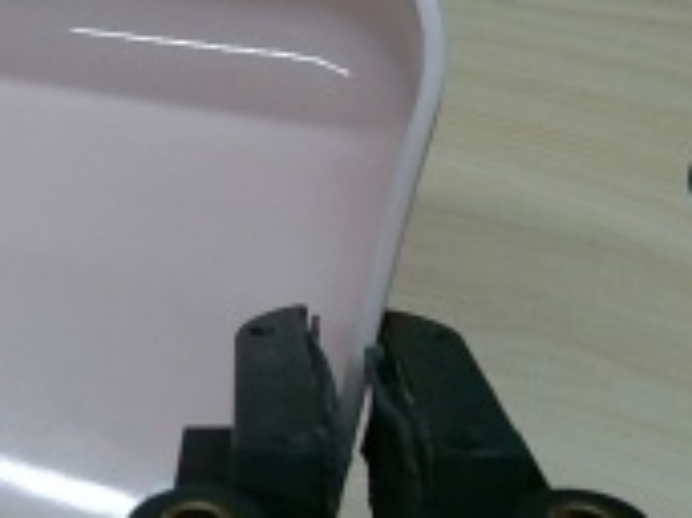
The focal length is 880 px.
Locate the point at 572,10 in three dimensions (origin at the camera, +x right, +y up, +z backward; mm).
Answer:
(83, 92, -346)

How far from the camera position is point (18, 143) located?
0.188 meters

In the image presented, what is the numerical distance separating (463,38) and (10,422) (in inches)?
9.21

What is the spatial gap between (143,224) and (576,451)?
5.58 inches

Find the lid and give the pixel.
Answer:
(410, 147)

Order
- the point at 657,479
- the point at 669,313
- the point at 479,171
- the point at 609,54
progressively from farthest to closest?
the point at 609,54, the point at 479,171, the point at 669,313, the point at 657,479

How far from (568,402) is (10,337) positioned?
0.159 meters

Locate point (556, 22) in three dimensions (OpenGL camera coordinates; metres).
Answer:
(0.077, 0.087, -0.343)

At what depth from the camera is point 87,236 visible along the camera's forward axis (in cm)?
17.9

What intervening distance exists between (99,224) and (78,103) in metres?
0.030

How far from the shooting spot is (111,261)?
17.7cm

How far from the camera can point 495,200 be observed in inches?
11.77

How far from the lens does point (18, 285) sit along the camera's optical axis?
0.178 meters

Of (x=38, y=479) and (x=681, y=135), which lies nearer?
(x=38, y=479)

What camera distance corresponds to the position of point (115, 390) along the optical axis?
168mm

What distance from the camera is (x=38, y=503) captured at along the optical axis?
0.535ft

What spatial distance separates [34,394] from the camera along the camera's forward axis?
0.170 m

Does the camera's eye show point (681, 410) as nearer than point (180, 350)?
No
